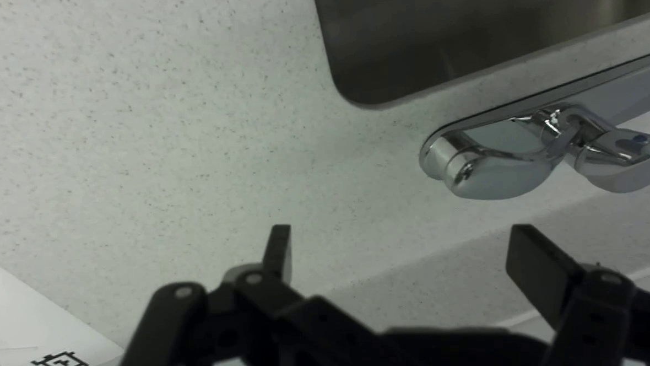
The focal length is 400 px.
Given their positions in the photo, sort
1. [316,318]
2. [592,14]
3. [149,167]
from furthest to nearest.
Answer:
1. [592,14]
2. [149,167]
3. [316,318]

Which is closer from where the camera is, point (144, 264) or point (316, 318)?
point (316, 318)

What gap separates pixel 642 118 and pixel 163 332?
0.47 m

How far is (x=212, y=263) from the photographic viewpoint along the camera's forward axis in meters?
0.38

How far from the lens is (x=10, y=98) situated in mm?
251

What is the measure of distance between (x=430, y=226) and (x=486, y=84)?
15.9 centimetres

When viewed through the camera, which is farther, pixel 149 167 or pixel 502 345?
pixel 149 167

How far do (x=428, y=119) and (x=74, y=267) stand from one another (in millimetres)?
328

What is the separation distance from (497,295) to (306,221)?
0.21 m

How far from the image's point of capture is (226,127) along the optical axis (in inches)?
11.85

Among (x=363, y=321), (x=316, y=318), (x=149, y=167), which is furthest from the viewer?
(x=363, y=321)

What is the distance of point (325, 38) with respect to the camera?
0.29 metres

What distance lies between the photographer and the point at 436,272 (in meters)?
0.44

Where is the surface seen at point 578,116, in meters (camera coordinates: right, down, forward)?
(0.210, -0.055, 0.339)

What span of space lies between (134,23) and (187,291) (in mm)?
202

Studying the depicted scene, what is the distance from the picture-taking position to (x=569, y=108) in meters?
0.35

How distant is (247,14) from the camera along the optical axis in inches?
10.13

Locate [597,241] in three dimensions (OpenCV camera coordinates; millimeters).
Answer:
(283, 60, 423)

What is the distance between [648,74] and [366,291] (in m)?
0.33

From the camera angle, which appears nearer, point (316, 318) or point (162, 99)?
point (316, 318)

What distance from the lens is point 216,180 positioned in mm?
327

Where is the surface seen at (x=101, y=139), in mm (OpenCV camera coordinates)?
(-157, -31, 281)

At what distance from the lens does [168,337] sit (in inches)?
3.58
